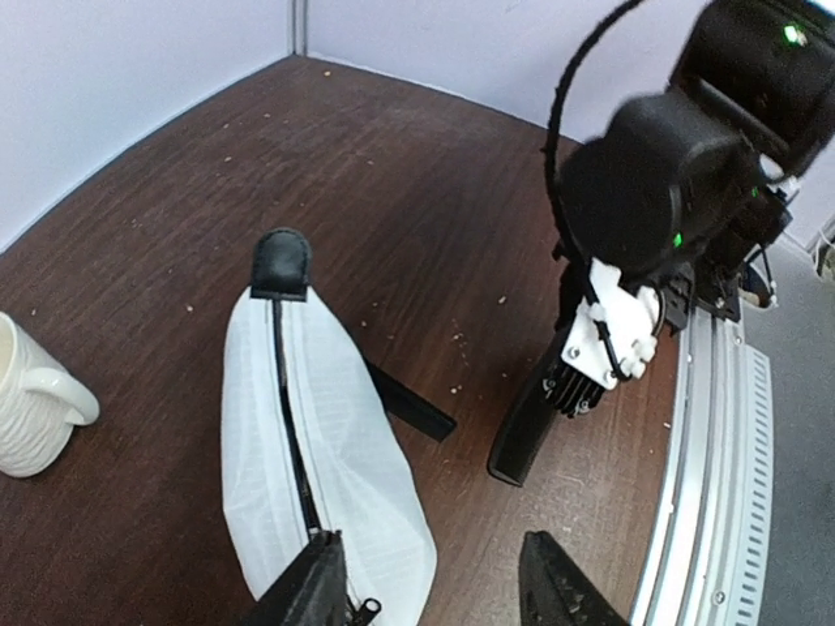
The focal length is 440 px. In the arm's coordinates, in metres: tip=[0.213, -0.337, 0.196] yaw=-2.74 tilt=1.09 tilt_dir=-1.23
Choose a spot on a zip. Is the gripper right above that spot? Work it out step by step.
Zip: pixel (369, 607)
Going straight down, the gripper lands at: (403, 584)
Offset right in the picture ≈ -0.015 m
Offset up in the picture ≈ -0.011 m
Picture right, in the arm's axes = (cos(yaw), sin(yaw)) = (cos(-2.74), sin(-2.74)) = (-0.920, -0.391)
Picture up, in the arm's axes = (-sin(yaw), cos(yaw)) = (0.391, -0.920)
Move = offset right × picture right + offset up × picture up = -0.015 × (-0.920, -0.391) + (-0.011) × (0.391, -0.920) = (0.009, 0.016) m
Target = tip + move = (0.213, -0.337) + (0.009, 0.016) = (0.222, -0.321) m
Distance to move = √(0.009² + 0.016²) = 0.018 m
Lined up (within 0.02 m)? 0.018 < 0.02, so yes
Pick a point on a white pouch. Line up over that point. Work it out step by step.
White pouch: pixel (311, 453)
Going straight down, the gripper lands at: (403, 584)
Offset right in the picture ≈ -0.048 m
Offset up in the picture ≈ 0.059 m
Picture right, in the arm's axes = (cos(yaw), sin(yaw)) = (cos(-2.74), sin(-2.74)) = (-0.920, -0.391)
Picture up, in the arm's axes = (-sin(yaw), cos(yaw)) = (0.391, -0.920)
Move = offset right × picture right + offset up × picture up = -0.048 × (-0.920, -0.391) + 0.059 × (0.391, -0.920) = (0.067, -0.036) m
Target = tip + move = (0.213, -0.337) + (0.067, -0.036) = (0.280, -0.373) m
Distance to move = √(0.067² + (-0.036)²) = 0.076 m
Lined up already (within 0.02 m)? 0.076 ≥ 0.02, so no
